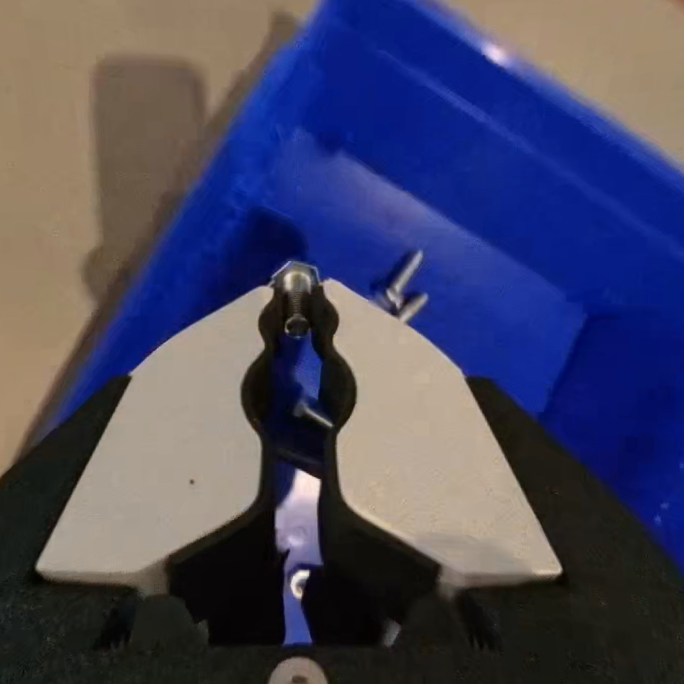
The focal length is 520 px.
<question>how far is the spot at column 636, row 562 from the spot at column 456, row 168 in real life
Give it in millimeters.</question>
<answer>About 186 mm.</answer>
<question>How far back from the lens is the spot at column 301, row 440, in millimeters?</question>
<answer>About 253 mm.</answer>
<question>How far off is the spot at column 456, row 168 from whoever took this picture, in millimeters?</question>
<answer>About 223 mm.</answer>
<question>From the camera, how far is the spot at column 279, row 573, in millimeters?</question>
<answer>About 251 mm.</answer>
